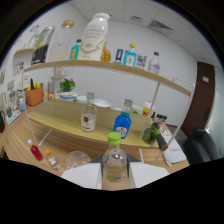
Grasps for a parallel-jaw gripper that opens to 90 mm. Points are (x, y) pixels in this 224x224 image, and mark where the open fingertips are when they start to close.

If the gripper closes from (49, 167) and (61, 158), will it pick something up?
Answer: No

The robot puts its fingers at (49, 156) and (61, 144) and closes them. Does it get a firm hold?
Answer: No

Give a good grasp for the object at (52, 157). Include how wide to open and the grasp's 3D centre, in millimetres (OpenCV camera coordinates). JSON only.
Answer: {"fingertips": [[45, 162], [56, 153]], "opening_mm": 56, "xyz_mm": [-191, 142, 193]}

